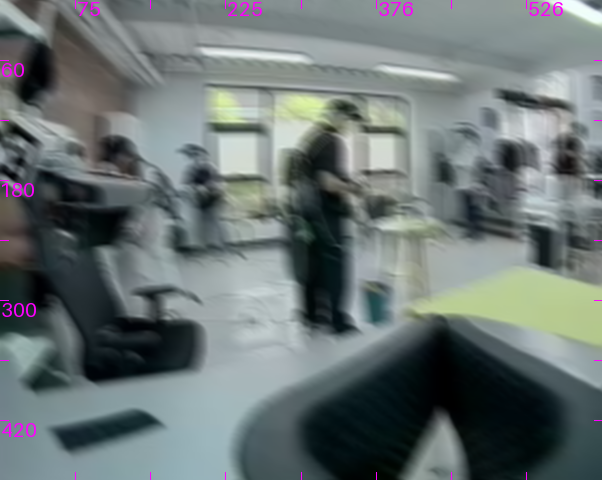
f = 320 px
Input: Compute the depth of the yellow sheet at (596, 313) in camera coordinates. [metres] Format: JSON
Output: {"value_m": 0.78}
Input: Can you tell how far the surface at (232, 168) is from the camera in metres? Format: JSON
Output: {"value_m": 5.92}
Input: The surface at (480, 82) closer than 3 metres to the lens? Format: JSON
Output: {"value": false}
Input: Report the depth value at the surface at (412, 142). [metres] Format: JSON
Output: {"value_m": 5.67}
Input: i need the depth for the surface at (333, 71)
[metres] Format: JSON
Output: {"value_m": 5.47}
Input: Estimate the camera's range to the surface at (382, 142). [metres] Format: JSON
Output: {"value_m": 6.01}
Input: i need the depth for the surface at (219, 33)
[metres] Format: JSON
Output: {"value_m": 3.98}
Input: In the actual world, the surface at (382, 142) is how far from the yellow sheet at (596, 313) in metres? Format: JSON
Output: {"value_m": 5.69}
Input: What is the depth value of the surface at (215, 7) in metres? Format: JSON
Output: {"value_m": 3.29}
